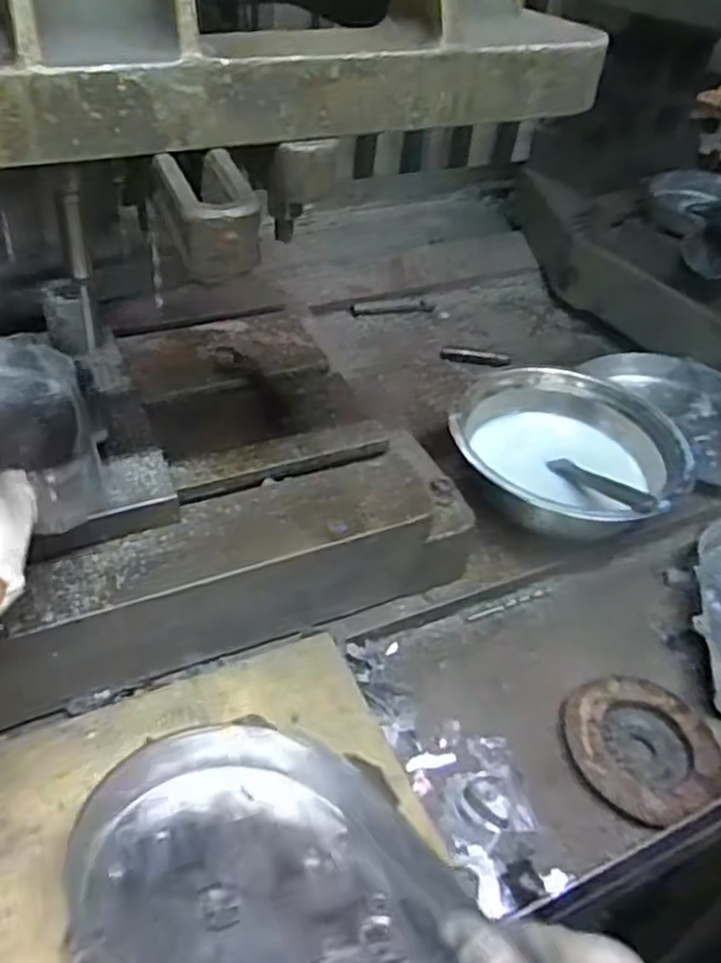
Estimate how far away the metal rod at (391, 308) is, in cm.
91.3
